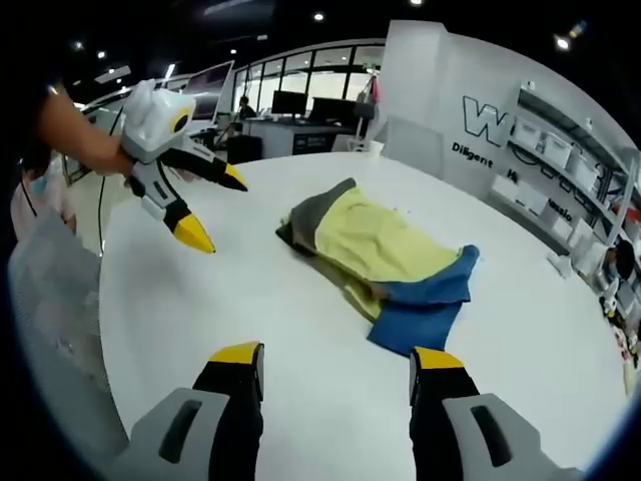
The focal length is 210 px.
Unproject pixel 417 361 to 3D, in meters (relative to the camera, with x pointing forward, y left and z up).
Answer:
(0.086, -0.040, -0.053)

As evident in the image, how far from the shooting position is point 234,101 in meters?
4.330

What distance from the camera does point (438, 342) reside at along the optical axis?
0.659ft

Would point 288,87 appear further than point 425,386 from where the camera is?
Yes

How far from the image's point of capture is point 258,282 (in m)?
0.245

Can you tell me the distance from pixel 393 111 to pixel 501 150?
139.2cm

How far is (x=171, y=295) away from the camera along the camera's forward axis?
19.8cm

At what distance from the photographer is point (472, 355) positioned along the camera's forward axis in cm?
19.4

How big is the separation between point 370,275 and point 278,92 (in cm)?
291.0

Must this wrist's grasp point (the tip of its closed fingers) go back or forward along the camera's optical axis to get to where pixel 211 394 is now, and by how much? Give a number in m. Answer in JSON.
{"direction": "back", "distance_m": 0.074}

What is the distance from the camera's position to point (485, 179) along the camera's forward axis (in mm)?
1870

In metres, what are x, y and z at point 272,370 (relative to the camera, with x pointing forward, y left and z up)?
(0.163, 0.054, -0.108)

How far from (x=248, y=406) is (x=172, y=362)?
6.34 inches

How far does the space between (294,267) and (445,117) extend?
2.646 meters

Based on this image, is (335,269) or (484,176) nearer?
(335,269)

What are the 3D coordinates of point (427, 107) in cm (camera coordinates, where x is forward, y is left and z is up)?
(190.5, -111.6, 168.4)

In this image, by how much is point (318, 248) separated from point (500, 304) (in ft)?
1.052

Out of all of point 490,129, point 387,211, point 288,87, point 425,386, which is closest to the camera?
point 425,386

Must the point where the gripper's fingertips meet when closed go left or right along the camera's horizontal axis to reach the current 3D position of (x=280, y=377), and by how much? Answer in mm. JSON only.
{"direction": "left", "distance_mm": 57}

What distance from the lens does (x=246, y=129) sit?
7.631ft

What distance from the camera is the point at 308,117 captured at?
88.45 inches

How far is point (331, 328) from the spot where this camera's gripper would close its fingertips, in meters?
0.089

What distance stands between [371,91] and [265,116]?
4.483ft

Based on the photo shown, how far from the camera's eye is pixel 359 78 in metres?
2.747

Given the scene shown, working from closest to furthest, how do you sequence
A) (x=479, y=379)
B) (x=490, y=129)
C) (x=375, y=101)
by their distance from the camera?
(x=479, y=379), (x=490, y=129), (x=375, y=101)

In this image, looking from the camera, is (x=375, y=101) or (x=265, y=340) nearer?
(x=265, y=340)

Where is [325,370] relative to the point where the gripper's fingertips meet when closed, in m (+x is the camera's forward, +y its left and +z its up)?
(0.045, 0.018, -0.055)
